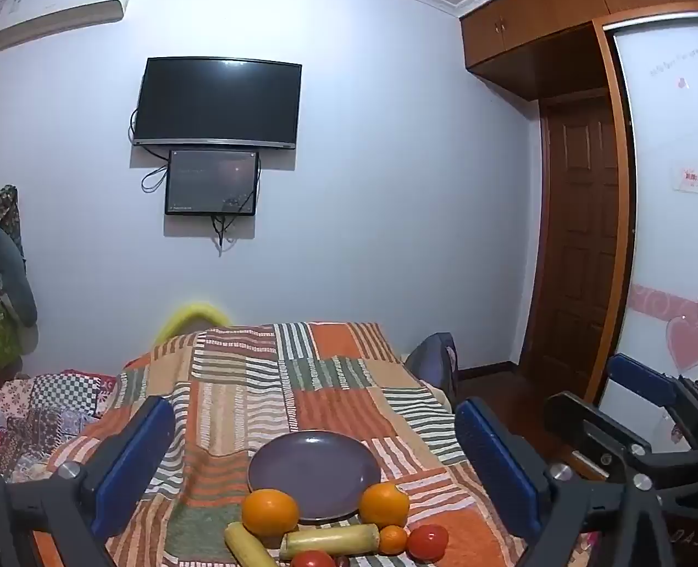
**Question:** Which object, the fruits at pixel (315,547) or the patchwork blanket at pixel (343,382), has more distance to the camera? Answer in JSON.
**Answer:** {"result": "patchwork blanket"}

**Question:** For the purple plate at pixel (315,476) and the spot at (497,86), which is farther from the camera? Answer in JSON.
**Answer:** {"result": "spot at (497,86)"}

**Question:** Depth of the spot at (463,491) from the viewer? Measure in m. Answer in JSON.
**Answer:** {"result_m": 0.40}

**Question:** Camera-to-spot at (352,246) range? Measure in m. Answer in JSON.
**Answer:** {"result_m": 1.67}

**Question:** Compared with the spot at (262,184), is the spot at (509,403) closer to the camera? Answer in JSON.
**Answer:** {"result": false}

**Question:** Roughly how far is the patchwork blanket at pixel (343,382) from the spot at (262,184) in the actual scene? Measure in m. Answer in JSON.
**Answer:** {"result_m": 1.05}

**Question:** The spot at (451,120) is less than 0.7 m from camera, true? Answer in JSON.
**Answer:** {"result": false}

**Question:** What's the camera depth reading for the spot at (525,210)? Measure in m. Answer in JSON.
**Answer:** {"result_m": 2.12}

